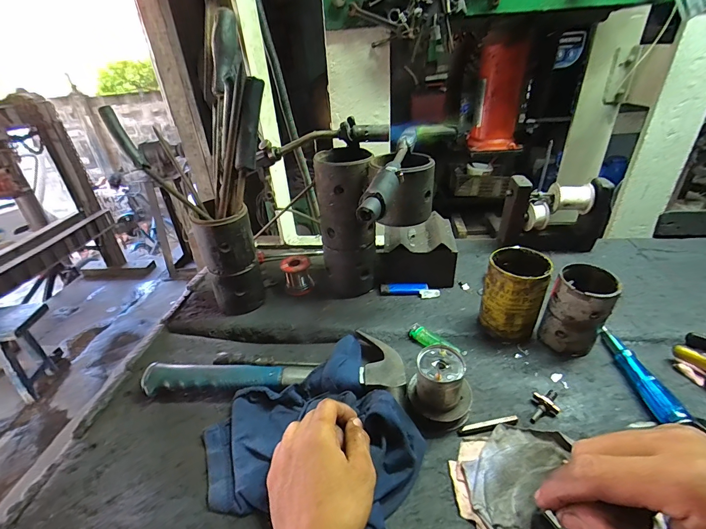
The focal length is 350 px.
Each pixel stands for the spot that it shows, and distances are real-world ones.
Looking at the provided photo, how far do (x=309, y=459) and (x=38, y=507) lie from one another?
29.0 cm

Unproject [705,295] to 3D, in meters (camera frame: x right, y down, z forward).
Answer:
(0.568, 0.051, 0.560)

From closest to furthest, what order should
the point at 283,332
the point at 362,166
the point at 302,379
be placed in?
the point at 302,379 → the point at 362,166 → the point at 283,332

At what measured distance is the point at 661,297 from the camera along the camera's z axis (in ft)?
1.85

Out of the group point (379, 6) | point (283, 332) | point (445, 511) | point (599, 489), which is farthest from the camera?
point (379, 6)

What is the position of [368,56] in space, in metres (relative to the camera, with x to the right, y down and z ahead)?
(0.030, -0.418, 0.696)

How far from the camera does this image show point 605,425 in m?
0.39

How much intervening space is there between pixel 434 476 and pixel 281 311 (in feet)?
1.09

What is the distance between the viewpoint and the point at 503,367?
0.46 metres

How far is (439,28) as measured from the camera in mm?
634

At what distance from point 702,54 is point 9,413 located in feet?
10.40

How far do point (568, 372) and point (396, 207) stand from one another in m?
0.31

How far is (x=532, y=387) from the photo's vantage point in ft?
1.41

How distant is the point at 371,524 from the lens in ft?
1.01

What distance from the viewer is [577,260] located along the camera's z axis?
67.7 cm

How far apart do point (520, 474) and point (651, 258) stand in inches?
22.26

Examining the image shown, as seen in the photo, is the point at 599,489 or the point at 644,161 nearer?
the point at 599,489

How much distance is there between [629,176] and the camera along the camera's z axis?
32.06 inches

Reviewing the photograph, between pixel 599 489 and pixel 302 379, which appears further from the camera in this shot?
pixel 302 379

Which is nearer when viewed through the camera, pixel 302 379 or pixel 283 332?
pixel 302 379

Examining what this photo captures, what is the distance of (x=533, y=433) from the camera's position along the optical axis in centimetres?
37.8

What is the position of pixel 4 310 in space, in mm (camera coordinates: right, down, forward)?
(-1958, 257, 1951)

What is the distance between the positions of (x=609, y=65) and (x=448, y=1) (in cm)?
64.6
